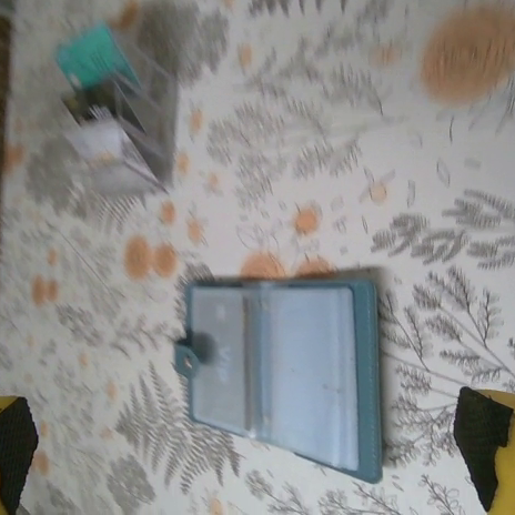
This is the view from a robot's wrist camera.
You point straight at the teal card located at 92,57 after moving 117 millimeters to the left and 65 millimeters up.
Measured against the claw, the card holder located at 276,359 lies right.
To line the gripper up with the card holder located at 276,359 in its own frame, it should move 23 millimeters to the right and 102 millimeters down.
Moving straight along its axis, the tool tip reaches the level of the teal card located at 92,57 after 308 millimeters.
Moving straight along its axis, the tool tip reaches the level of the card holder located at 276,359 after 142 millimeters.
